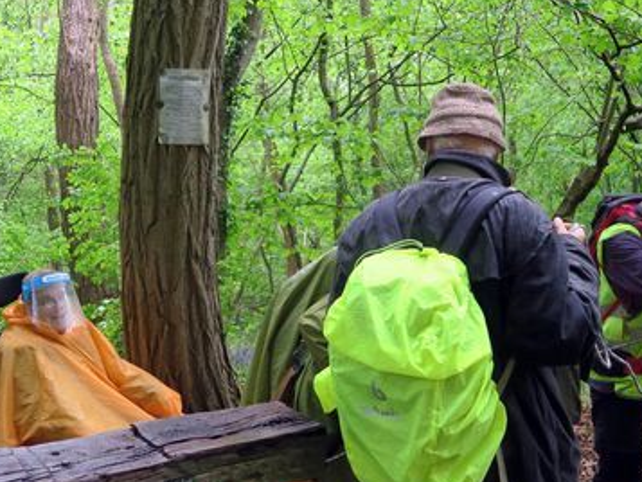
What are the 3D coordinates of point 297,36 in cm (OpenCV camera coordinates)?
(-20, -176, 718)

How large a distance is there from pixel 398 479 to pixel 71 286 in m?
2.66

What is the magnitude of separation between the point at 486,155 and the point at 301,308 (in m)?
1.14

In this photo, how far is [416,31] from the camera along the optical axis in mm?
7495

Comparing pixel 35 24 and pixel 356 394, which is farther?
pixel 35 24

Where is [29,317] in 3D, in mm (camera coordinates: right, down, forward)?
(-1502, 395, 4215)

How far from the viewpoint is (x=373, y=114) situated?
9441 millimetres

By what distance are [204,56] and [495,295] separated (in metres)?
2.34

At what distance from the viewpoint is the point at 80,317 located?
4.38 metres

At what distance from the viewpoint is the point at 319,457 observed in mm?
3347

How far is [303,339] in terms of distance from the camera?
11.0ft

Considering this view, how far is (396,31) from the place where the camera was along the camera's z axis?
6726 millimetres

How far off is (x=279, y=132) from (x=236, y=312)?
221cm

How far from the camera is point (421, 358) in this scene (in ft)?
7.00

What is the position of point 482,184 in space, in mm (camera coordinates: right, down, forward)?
(472, -167, 2503)

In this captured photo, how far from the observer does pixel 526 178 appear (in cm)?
1168

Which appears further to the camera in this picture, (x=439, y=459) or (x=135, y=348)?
(x=135, y=348)

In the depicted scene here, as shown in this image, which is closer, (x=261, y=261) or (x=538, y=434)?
(x=538, y=434)

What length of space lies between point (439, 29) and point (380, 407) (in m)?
5.93

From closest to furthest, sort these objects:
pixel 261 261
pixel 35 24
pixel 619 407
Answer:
pixel 619 407, pixel 261 261, pixel 35 24

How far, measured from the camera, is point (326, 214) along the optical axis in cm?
688

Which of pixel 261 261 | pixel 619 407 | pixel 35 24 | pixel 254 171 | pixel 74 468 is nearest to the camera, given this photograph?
pixel 74 468

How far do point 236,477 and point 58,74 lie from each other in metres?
8.10
